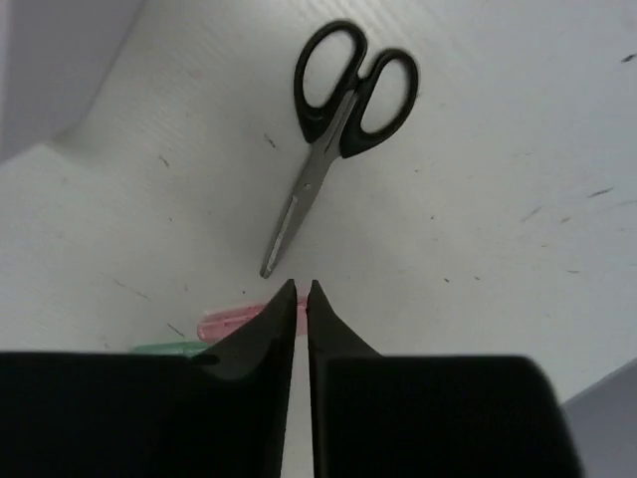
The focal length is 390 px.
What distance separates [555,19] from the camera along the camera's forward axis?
0.656 feet

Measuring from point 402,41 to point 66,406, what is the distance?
0.710 ft

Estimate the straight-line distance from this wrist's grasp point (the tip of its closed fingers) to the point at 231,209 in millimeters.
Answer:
110

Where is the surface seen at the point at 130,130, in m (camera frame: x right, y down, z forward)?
(-0.104, -0.063, 0.213)

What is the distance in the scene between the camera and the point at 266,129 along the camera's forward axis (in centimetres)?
21.8

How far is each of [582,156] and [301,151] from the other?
174 millimetres

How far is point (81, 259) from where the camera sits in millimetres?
250

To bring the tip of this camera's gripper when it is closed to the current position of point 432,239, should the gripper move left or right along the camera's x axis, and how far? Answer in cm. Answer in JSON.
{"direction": "right", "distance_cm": 8.2}

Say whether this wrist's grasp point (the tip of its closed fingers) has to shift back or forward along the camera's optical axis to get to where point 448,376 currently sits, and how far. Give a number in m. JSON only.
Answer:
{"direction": "back", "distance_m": 0.116}

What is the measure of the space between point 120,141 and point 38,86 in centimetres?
8.2

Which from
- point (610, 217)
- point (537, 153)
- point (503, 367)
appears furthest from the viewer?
point (610, 217)

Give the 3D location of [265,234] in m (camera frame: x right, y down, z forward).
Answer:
(-0.034, -0.007, 0.250)

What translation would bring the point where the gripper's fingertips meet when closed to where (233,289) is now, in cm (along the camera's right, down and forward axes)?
(-5.3, 1.4, 12.0)

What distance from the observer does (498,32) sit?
201 millimetres

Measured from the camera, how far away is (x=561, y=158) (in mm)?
238

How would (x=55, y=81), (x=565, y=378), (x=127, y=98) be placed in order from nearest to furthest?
(x=55, y=81) → (x=127, y=98) → (x=565, y=378)

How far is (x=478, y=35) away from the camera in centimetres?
20.1

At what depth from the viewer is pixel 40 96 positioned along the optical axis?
0.141 meters

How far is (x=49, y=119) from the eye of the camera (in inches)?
6.30

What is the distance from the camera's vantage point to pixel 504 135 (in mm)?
229

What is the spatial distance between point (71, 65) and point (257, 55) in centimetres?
8.6

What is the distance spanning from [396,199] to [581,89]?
0.120 metres

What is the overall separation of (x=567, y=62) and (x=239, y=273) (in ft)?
0.755

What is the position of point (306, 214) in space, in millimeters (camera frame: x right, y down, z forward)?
(-8, -19, 245)

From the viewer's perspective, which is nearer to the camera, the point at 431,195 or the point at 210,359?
the point at 210,359

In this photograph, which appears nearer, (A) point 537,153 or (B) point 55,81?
(B) point 55,81

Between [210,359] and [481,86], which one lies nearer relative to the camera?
[210,359]
